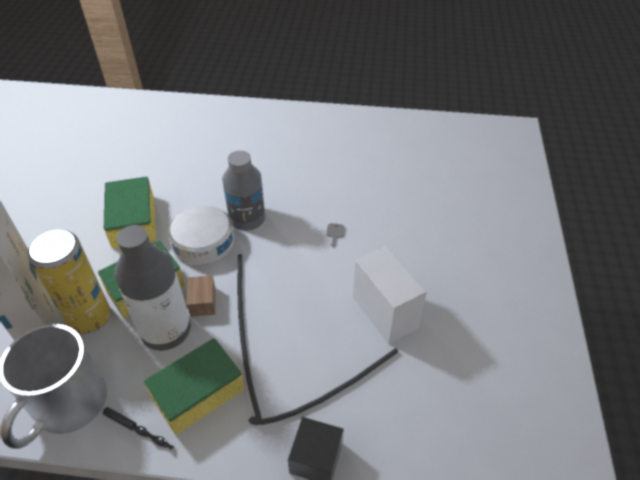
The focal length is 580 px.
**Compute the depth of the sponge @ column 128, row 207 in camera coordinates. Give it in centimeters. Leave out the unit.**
78.2

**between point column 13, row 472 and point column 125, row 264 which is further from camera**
point column 13, row 472

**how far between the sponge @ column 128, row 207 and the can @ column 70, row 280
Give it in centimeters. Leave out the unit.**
18.4

